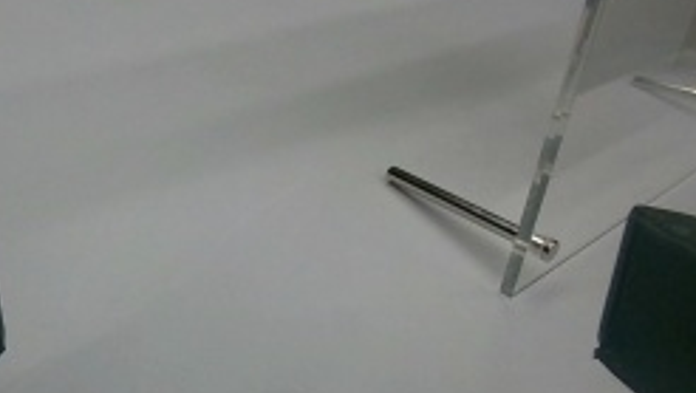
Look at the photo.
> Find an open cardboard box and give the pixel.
not found
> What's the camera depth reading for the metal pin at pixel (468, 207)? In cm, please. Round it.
25
